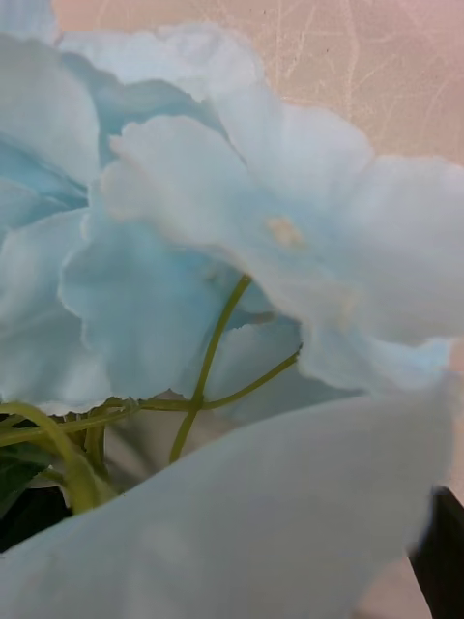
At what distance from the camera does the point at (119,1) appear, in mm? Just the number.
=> 97
